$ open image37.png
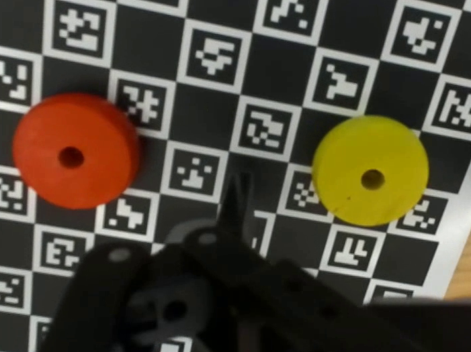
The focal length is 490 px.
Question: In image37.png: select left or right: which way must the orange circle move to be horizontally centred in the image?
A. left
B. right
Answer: B. right

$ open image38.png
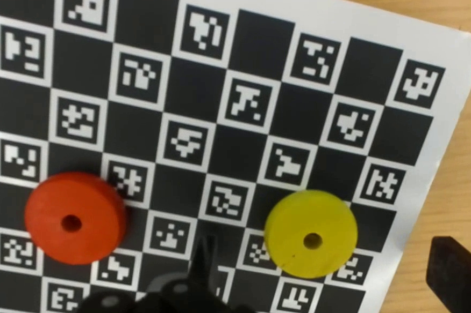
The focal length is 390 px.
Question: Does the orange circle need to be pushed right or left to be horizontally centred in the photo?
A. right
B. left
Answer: A. right

